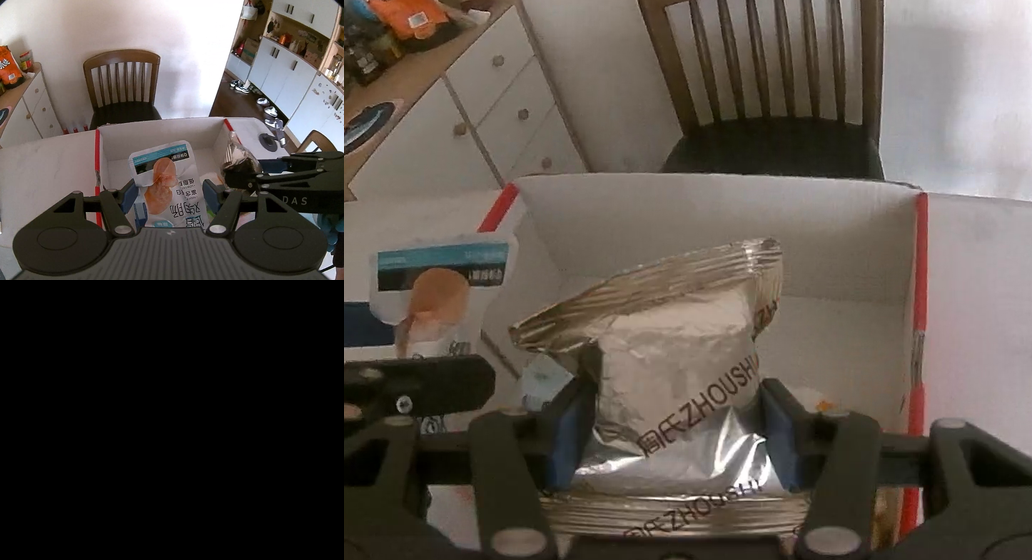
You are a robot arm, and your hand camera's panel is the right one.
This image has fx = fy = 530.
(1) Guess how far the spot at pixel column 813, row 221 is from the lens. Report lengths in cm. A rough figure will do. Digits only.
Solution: 31
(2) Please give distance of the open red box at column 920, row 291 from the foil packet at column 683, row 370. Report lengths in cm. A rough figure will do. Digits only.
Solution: 15
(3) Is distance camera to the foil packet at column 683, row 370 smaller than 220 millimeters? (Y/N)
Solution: Y
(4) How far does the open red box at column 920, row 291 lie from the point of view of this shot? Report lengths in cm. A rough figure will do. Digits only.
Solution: 23
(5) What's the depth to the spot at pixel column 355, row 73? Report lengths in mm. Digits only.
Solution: 834
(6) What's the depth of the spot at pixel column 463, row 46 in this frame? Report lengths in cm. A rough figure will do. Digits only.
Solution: 83
